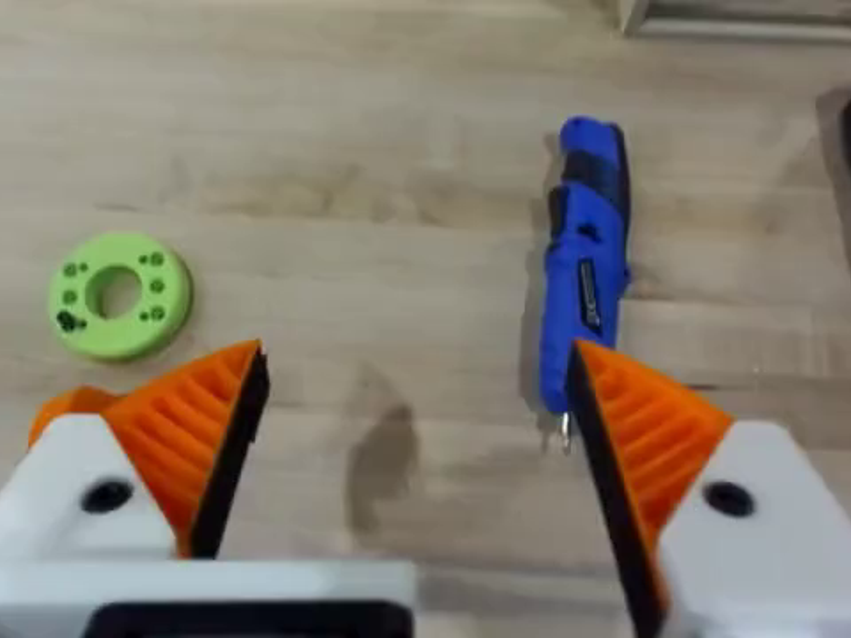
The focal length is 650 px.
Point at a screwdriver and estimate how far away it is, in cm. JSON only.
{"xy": [587, 201], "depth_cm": 42.0}
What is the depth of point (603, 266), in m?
0.405
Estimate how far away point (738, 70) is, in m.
0.485
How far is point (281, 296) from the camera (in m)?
0.445
